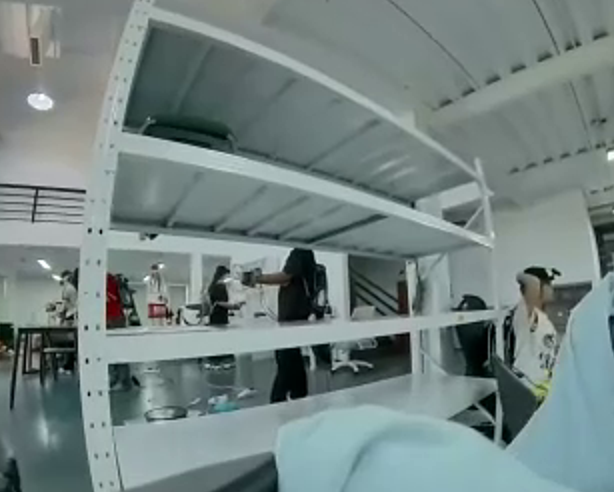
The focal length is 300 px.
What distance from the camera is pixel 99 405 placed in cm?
43.3

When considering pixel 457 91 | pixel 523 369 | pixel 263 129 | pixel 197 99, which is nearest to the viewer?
pixel 197 99

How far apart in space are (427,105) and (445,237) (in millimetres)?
1843

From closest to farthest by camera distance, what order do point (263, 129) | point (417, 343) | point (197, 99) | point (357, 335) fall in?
point (357, 335), point (197, 99), point (263, 129), point (417, 343)

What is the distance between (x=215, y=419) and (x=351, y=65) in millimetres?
2391

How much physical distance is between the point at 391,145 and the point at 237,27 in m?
1.107

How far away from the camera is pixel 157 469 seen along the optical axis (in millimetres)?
599

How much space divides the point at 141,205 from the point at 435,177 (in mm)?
1597

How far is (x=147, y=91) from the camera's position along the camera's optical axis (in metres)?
0.969

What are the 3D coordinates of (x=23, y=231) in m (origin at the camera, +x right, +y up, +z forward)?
(-5.089, 0.454, 4.269)

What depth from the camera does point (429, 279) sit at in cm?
208.3

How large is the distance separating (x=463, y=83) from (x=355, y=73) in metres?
1.009

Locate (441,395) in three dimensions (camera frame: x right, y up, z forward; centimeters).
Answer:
(68.2, -73.1, 132.3)

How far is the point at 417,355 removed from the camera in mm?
2006

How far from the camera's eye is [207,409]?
2.249m

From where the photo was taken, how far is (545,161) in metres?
3.530

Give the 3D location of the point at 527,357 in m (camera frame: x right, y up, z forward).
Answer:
(1.410, -0.662, 1.589)

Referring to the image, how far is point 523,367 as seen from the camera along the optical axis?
1590mm

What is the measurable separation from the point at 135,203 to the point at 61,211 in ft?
18.315

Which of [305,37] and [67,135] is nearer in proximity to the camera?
[305,37]

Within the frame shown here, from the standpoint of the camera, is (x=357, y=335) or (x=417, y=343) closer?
(x=357, y=335)

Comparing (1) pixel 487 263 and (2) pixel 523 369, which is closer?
(2) pixel 523 369

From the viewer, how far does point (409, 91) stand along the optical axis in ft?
8.303
